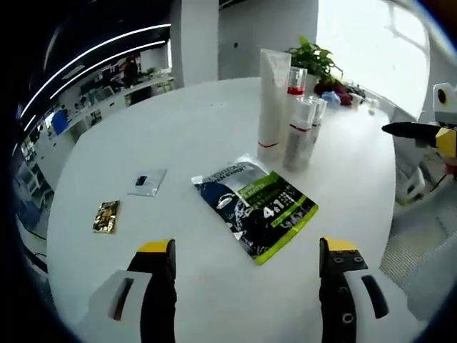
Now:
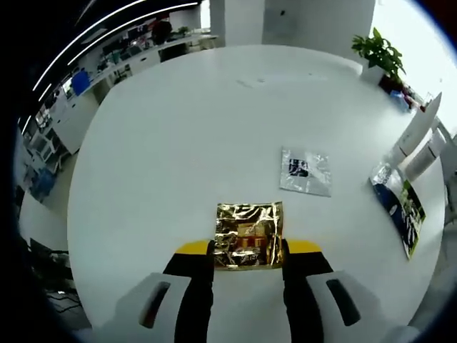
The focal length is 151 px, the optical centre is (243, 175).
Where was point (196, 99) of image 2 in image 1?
[117, 147]
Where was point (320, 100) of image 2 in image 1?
[197, 127]
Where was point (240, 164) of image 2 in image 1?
[116, 183]
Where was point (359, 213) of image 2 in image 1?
[172, 207]
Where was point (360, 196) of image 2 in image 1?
[179, 194]
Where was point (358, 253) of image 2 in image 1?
[160, 236]
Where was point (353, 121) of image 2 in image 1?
[220, 135]
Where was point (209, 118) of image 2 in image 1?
[116, 159]
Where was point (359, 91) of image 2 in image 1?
hidden
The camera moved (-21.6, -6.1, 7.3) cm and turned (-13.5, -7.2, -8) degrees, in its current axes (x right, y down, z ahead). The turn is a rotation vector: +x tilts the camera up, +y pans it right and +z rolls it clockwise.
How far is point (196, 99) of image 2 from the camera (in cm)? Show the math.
Match in image 1: (117, 147)
Lens distortion: too large to triangulate
Depth by eye: about 25.2 cm
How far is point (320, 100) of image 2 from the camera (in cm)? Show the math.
Match in image 1: (197, 127)
Lens distortion: too large to triangulate
Depth by eye: about 26.5 cm
